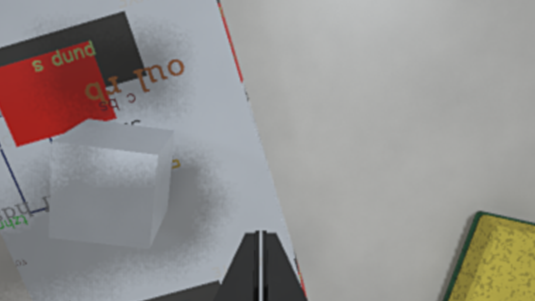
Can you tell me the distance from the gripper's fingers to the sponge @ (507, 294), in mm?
I estimate 221 millimetres.
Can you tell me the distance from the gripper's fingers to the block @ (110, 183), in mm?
I estimate 110 millimetres.
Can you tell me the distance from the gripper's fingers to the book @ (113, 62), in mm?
I estimate 161 millimetres.
